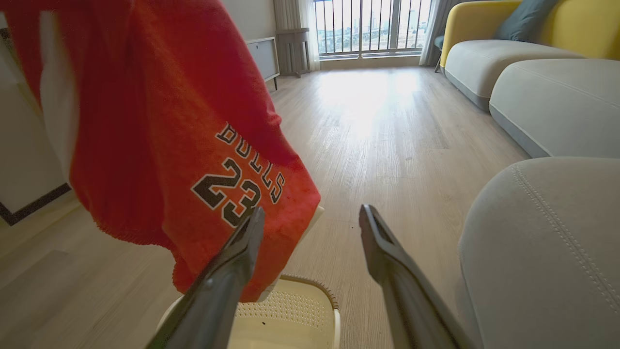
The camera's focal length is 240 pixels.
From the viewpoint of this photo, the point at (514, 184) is 15.2 inches away.
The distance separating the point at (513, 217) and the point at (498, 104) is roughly 49.4 inches.
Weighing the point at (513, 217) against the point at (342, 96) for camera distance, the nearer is the point at (513, 217).
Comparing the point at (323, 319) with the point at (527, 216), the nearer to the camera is the point at (527, 216).
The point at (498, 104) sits 50.2 inches from the camera.
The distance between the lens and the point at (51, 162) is 45.4 inches.
